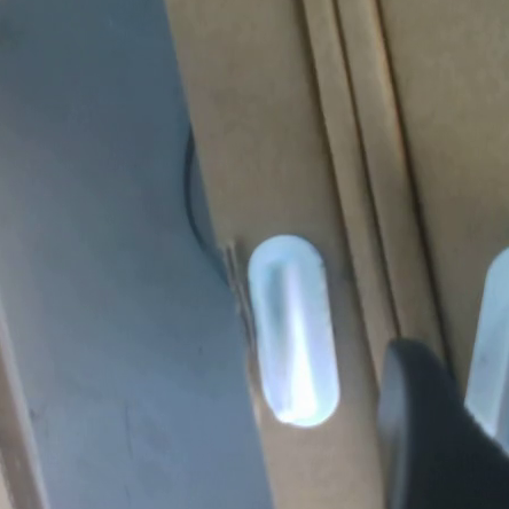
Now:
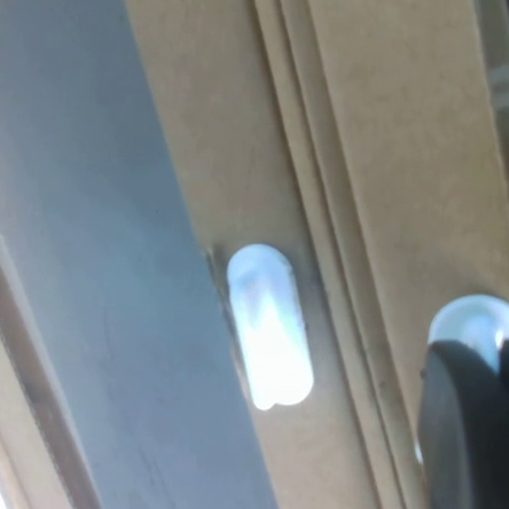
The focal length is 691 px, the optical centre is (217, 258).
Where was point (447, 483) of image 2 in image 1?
on the gripper
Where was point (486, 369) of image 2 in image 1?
on the gripper
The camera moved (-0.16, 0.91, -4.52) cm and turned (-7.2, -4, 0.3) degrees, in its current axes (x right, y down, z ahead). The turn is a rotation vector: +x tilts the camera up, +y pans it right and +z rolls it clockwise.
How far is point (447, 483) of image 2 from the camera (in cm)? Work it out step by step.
In image 1: it moves with the camera, so can't triangulate
Depth ≈ 10.0 cm
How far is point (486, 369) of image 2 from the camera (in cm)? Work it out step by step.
In image 1: it moves with the camera, so can't triangulate
Depth ≈ 9.0 cm
